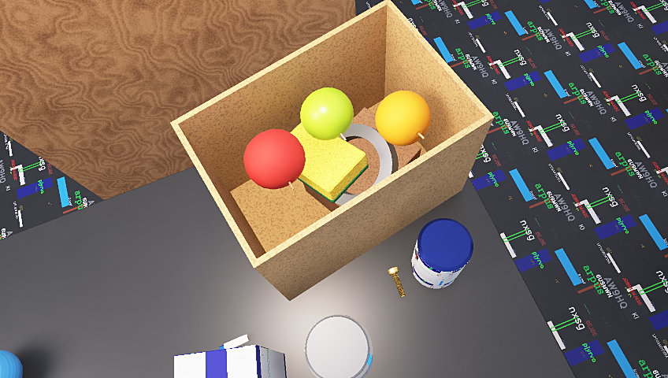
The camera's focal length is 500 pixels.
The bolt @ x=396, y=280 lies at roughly 0.691 meters from the camera.
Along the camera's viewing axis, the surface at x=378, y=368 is 0.662 meters out.
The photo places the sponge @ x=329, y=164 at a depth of 0.602 meters.
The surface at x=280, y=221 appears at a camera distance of 0.744 meters.
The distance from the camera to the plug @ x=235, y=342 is 0.680 meters.
